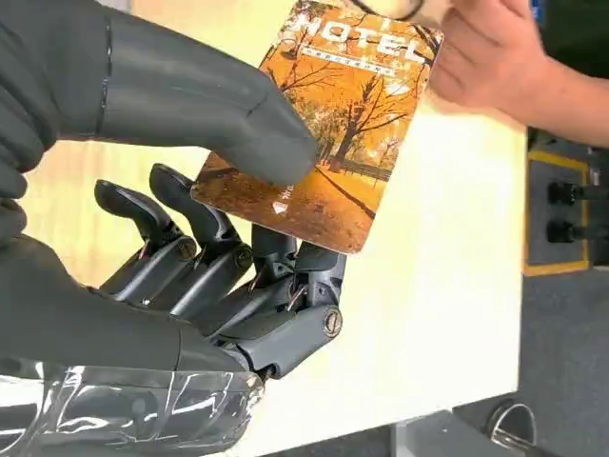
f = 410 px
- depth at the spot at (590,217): 213cm
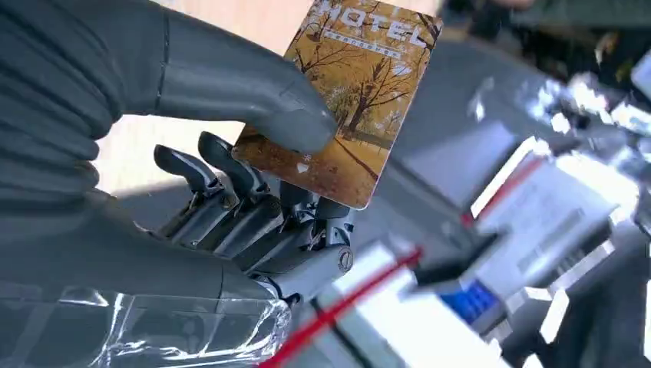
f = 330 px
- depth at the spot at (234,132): 40cm
